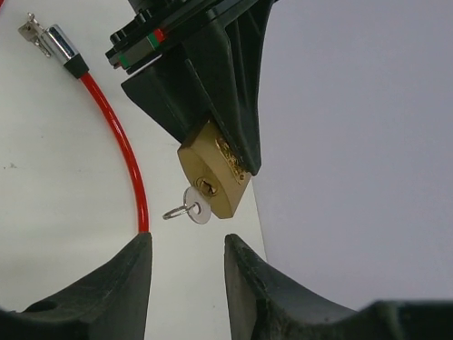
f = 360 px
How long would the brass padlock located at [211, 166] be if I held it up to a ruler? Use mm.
I'd say 45 mm.
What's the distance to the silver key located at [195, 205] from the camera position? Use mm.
Close to 179 mm.
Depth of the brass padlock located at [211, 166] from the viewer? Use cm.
It's 17.5 cm away.
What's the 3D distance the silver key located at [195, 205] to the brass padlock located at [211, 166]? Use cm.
About 2.1 cm apart.
